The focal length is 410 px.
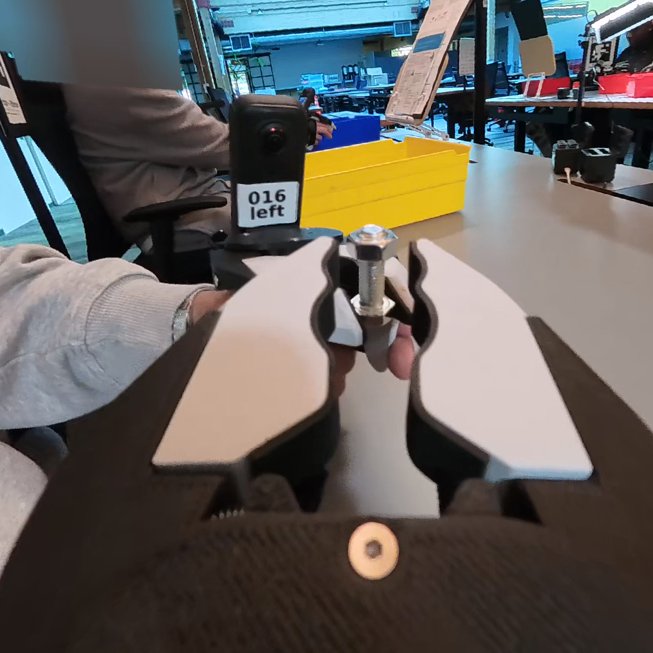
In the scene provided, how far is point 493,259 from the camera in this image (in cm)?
46.9

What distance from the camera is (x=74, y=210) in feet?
13.382

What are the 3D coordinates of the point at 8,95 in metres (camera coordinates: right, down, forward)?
(-0.591, -0.443, 0.799)

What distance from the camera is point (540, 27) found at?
2.107 metres

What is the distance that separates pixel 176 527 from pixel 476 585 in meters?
0.040

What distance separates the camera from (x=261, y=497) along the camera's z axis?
65 mm

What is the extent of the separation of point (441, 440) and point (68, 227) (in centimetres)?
422.3

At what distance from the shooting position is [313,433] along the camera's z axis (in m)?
0.075

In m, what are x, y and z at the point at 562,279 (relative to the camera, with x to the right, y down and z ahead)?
(0.252, -0.050, 0.405)

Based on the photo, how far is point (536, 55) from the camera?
2269mm

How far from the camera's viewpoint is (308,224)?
21.56 inches

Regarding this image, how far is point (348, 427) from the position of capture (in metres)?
0.291

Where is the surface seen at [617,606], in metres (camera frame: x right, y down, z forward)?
(0.033, 0.031, 0.048)

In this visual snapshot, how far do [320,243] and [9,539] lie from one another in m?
0.248

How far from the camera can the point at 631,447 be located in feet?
0.215
